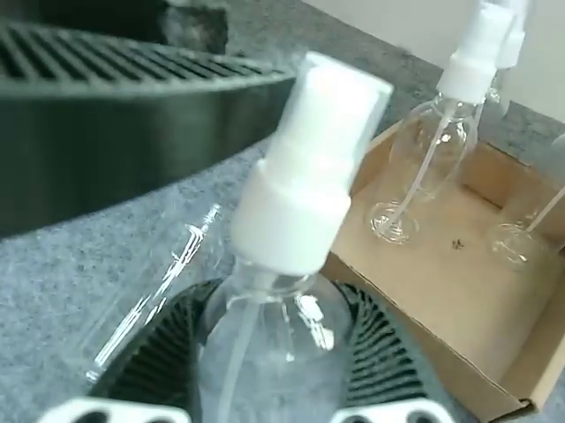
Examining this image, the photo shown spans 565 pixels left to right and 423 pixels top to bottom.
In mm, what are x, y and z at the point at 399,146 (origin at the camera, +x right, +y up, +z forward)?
(62, 38, 230)

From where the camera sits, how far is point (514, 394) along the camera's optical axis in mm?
186

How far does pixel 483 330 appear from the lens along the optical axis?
0.768ft

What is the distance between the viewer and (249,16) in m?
0.450

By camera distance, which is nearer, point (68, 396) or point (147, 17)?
point (147, 17)

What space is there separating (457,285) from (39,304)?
245 millimetres

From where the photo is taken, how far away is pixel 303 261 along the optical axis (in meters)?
0.087

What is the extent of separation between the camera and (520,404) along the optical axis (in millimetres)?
173

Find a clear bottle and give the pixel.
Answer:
(266, 345)

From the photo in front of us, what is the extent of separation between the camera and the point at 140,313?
0.220 metres

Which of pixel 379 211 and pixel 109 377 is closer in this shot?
pixel 109 377

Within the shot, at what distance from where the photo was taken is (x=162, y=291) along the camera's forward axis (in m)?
0.230

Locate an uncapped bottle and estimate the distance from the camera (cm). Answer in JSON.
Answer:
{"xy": [151, 304], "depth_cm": 22.4}

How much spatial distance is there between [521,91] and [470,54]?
253 mm

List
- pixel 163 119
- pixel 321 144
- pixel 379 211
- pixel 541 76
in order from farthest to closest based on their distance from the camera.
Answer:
pixel 541 76 → pixel 379 211 → pixel 321 144 → pixel 163 119

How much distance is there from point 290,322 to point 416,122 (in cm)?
15.9

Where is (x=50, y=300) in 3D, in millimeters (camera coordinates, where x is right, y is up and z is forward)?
(-133, -49, 220)

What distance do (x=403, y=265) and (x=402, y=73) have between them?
0.769ft

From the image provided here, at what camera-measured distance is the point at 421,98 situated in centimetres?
38.3
